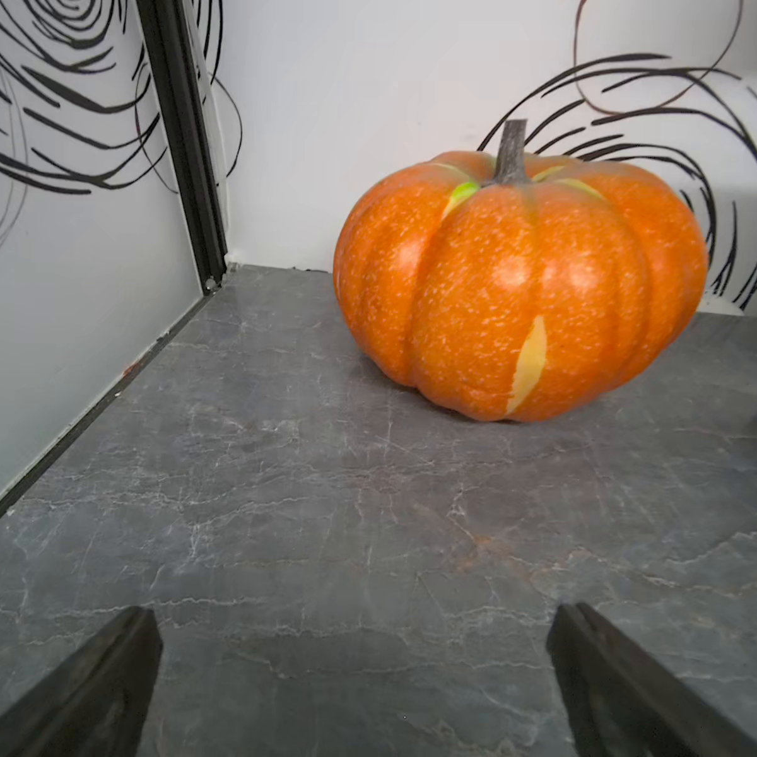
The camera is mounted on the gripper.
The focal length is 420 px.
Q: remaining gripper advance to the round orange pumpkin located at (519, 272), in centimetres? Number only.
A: 14.2
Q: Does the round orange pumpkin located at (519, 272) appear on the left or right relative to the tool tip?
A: right
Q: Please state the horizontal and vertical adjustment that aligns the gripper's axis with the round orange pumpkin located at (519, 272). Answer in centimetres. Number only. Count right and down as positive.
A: (8.0, -4.1)
